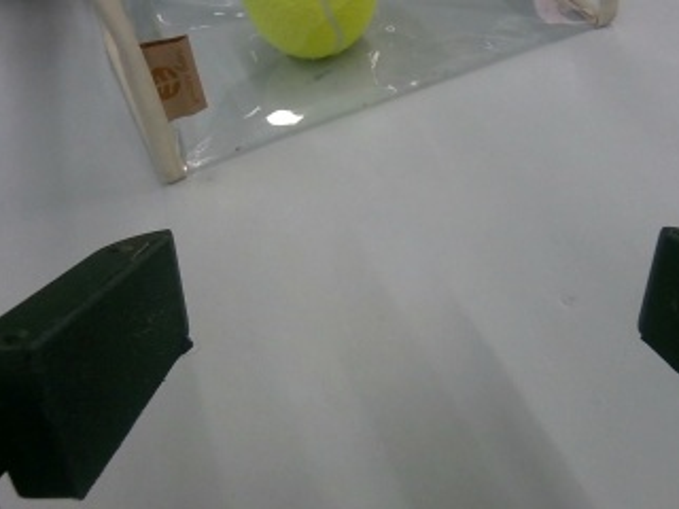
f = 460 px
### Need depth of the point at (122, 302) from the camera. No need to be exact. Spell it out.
Seven centimetres.

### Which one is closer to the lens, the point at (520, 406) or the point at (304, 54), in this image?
The point at (520, 406).

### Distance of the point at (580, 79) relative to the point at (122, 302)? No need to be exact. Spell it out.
Twenty-three centimetres.

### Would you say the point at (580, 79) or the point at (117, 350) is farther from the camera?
The point at (580, 79).

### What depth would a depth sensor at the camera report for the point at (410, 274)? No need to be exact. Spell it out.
Seventeen centimetres.

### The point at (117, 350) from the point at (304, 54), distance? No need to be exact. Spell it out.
Twenty centimetres.

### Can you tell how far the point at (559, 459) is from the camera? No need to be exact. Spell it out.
Thirteen centimetres.

